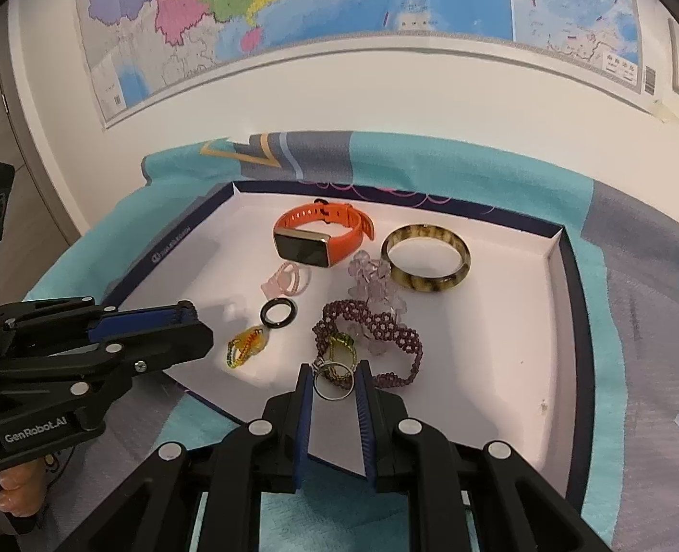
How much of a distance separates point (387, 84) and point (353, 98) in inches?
1.61

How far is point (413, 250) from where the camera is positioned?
0.669 ft

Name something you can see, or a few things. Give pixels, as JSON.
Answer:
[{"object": "teal-and-grey patterned cloth", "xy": [642, 303]}, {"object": "silver ring", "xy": [330, 385]}, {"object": "purple beaded bracelet", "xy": [381, 334]}]

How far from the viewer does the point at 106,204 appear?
71.3cm

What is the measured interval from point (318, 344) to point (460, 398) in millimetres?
80

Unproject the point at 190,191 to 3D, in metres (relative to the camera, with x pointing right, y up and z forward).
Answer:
(-0.207, 0.122, 0.366)

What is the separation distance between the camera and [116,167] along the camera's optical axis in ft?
1.799

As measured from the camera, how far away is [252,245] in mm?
233

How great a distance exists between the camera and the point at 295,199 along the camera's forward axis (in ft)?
0.833

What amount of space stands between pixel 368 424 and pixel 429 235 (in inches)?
6.36

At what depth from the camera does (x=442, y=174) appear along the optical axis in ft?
0.861

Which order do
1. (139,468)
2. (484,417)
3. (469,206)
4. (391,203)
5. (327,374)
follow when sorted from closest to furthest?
1. (139,468)
2. (484,417)
3. (327,374)
4. (469,206)
5. (391,203)

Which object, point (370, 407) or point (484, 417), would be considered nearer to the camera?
point (370, 407)

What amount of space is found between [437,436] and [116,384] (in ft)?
0.362

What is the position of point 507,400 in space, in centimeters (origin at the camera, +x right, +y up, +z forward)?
(8.5, -6.0, 12.0)

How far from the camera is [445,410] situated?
0.123 m

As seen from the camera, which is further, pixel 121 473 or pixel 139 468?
pixel 121 473

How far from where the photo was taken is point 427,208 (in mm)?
210
